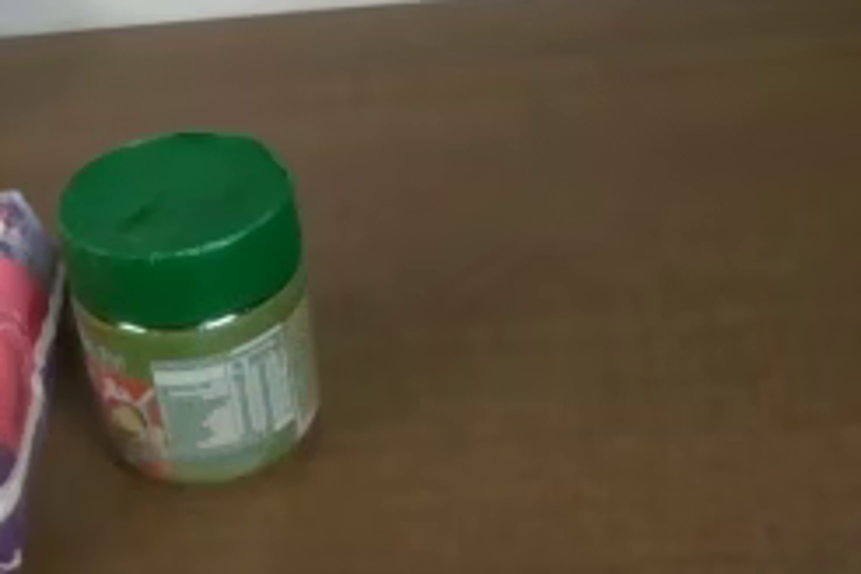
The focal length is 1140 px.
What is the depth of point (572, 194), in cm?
44.9
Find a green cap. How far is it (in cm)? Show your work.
Location: (180, 222)
Edge pixels: (69, 255), (291, 206)
Size in pixels = √((291 − 69)² + (255 − 206)²) = 227 px
Physical size ≈ 6.0 cm
Distance = focal length × physical size ÷ size in pixels = 1140 × 6.0 ÷ 227 = 30.1 cm
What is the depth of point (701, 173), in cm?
45.2
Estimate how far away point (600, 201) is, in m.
0.442
